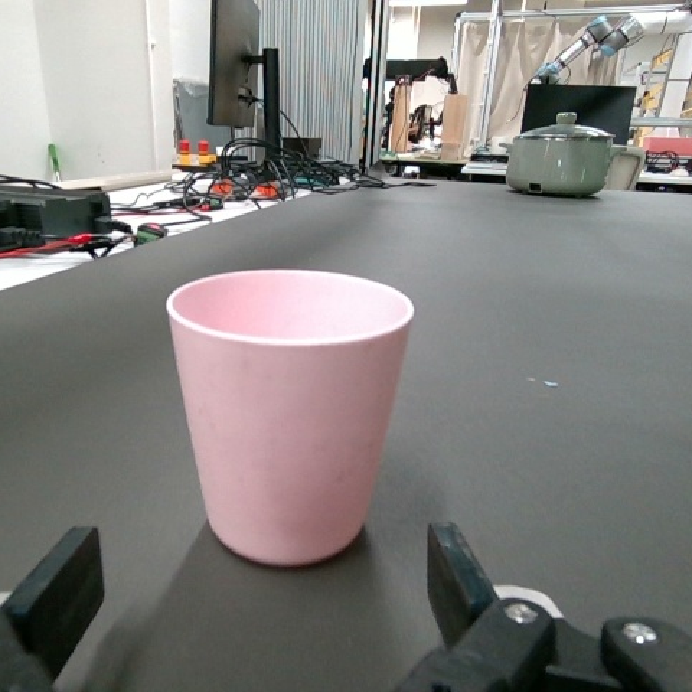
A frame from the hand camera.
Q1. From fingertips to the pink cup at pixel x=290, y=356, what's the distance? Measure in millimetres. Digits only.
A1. 65

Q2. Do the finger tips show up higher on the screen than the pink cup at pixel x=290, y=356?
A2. no

